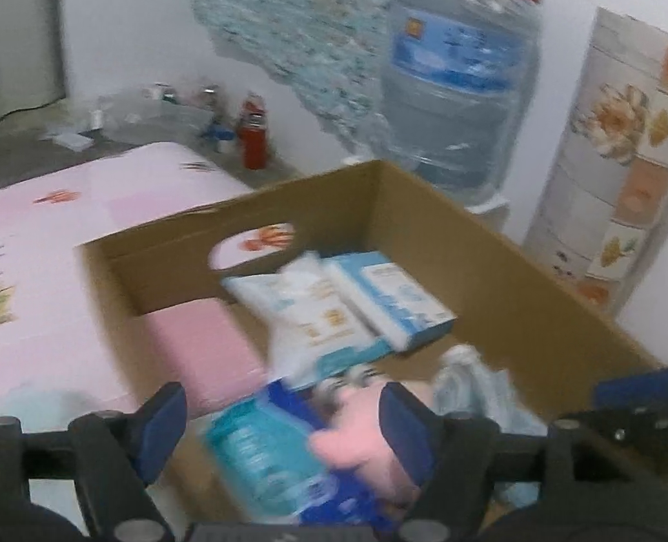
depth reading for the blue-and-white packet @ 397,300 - 16 in.
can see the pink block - 1.
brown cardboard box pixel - 503,252
